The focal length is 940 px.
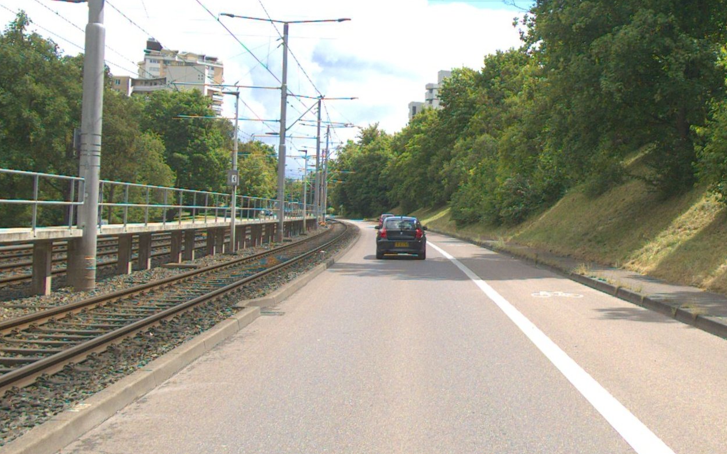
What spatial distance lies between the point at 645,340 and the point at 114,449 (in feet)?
24.0

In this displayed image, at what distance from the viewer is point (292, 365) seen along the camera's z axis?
380 inches

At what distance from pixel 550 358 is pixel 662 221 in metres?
18.5

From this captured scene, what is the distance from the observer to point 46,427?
6.73 meters

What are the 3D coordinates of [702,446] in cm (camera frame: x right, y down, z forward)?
(228, 141, 618)

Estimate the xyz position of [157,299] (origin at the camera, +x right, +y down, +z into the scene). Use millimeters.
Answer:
(-3628, 1218, 17004)

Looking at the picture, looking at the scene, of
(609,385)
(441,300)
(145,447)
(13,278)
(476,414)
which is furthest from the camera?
(13,278)

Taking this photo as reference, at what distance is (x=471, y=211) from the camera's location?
225 feet

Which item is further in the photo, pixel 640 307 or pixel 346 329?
pixel 640 307

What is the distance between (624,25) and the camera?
28730 millimetres

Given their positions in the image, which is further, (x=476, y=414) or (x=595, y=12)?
(x=595, y=12)

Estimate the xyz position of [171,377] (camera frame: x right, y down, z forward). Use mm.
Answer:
(-1751, 1314, 8797)

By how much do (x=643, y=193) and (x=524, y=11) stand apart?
8.63m

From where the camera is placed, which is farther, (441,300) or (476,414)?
(441,300)

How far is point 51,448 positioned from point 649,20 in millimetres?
23834

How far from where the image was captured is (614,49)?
85.8 feet

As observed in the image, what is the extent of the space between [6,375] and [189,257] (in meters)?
19.5

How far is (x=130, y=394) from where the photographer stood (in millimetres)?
7642

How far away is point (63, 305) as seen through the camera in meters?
15.6

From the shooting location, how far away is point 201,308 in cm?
1506

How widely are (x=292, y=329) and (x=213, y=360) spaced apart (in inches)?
114

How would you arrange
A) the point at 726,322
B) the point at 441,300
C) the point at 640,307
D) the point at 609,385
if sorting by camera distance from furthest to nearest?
the point at 441,300
the point at 640,307
the point at 726,322
the point at 609,385

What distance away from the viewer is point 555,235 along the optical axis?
3859 centimetres
